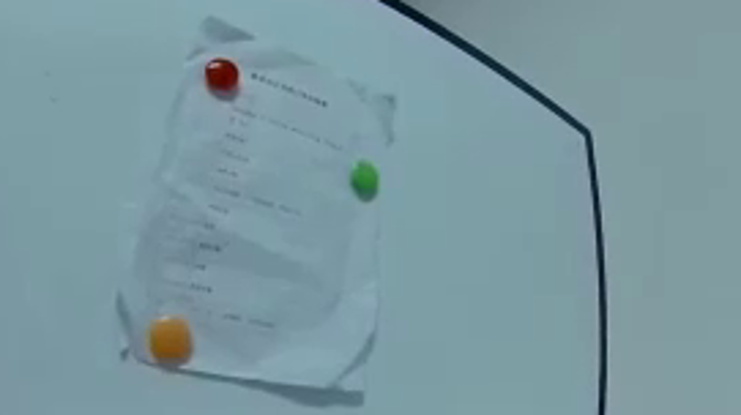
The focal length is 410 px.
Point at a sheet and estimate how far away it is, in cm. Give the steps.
Location: (252, 227)
Edge pixels: (152, 182), (375, 245)
Apparent size = sqrt((375 - 152)^2 + (245 - 182)^2) = 232 px
Actual size ≈ 19.8 cm
Distance = focal length * actual size / apparent size = 410 * 19.8 / 232 = 35.0 cm
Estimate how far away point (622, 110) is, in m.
0.706
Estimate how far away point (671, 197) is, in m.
0.590
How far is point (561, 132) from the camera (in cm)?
59.0
